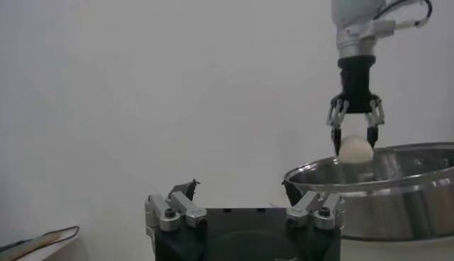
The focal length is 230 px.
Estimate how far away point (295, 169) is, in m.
0.501
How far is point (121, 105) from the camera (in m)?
0.675
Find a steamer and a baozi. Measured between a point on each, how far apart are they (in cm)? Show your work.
Steamer: at (383, 188), depth: about 27.3 cm
Baozi: at (354, 150), depth: about 43.7 cm
Difference across the image: about 6.3 cm
Depth difference = 43.7 - 27.3 = 16.4 cm
Distance = sqrt(difference across the image^2 + depth difference^2) = sqrt(6.3^2 + 16.4^2) = 17.6 cm
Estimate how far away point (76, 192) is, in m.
0.665
